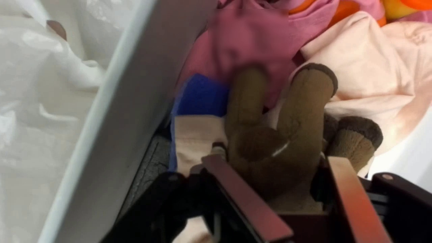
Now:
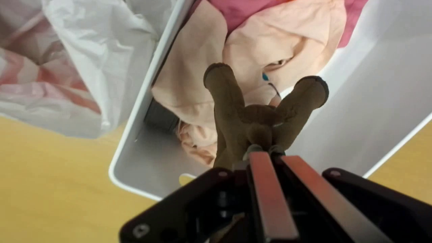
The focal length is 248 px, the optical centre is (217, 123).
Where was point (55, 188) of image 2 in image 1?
out of view
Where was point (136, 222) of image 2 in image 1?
on the gripper
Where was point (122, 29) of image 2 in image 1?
[56, 87]
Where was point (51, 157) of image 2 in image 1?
out of view
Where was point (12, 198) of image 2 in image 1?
out of view
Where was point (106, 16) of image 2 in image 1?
[28, 66]
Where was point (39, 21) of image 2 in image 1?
out of view
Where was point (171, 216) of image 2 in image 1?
on the gripper
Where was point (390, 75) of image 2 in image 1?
out of view
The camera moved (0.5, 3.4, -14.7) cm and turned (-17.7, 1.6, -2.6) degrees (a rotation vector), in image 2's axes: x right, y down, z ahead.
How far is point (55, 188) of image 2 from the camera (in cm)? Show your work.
Match in image 1: out of view, so can't triangulate
Depth by eye: about 55.1 cm
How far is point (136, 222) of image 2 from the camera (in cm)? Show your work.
Match in image 1: it moves with the camera, so can't triangulate
Depth by eye: about 8.5 cm
